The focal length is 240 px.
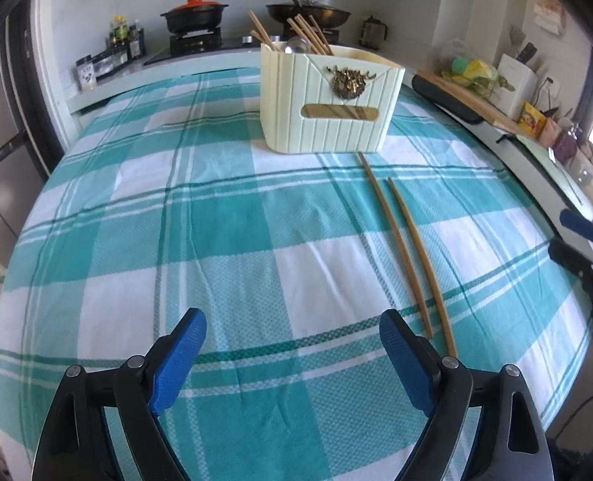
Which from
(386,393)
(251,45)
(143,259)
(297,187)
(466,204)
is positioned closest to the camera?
(386,393)

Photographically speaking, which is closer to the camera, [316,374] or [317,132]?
[316,374]

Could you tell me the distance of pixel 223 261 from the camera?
18.6 cm

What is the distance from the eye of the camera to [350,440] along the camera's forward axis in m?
0.11

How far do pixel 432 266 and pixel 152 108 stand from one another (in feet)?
1.76

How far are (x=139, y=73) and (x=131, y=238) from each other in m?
0.59

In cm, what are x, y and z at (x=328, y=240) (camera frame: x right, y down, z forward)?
(2.7, 0.0, 20.7)

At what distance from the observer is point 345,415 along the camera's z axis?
0.12 meters

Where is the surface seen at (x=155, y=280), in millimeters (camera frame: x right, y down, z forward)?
(-111, 31, 169)

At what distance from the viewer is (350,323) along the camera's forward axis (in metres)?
0.16

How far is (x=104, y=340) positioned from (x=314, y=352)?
15.9 centimetres

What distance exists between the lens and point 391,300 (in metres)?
0.17

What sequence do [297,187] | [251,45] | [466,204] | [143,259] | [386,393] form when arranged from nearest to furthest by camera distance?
1. [386,393]
2. [143,259]
3. [297,187]
4. [466,204]
5. [251,45]

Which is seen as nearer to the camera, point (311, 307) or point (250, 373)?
point (250, 373)

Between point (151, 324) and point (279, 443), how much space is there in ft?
0.39

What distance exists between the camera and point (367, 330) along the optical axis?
0.522 feet

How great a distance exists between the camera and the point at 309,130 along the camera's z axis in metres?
0.26

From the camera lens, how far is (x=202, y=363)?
0.14 m

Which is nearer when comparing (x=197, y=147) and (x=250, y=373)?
(x=250, y=373)

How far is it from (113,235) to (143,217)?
38 millimetres

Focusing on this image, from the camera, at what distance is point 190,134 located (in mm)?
305

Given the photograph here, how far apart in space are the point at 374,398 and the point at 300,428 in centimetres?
5.1

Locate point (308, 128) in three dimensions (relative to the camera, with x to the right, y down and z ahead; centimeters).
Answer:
(1.5, -12.8, 26.0)
